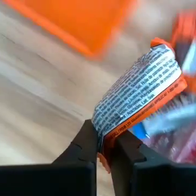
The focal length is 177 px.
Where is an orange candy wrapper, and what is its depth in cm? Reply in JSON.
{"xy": [139, 89], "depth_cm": 8.3}
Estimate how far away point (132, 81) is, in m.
0.086
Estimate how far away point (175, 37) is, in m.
0.192
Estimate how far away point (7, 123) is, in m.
0.204
